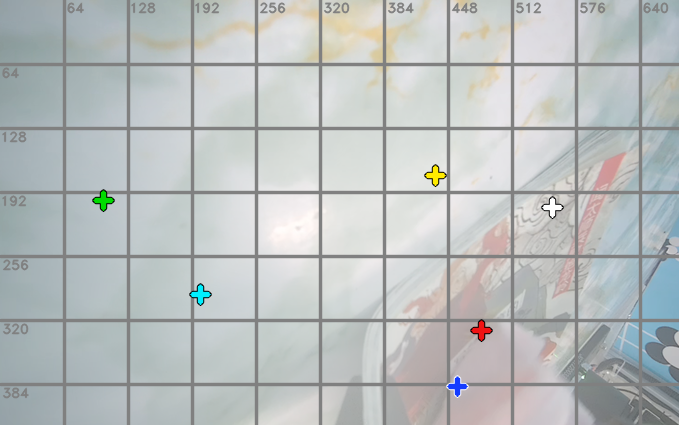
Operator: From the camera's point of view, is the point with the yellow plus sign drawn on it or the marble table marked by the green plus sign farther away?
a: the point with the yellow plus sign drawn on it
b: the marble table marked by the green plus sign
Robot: a
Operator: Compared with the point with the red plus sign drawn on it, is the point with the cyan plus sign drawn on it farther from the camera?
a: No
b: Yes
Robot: a
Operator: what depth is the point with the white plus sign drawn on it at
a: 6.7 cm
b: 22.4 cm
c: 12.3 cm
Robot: c
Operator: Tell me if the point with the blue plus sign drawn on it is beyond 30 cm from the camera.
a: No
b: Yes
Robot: a
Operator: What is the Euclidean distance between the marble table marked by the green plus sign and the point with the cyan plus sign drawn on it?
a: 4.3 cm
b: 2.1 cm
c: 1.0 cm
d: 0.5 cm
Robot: b
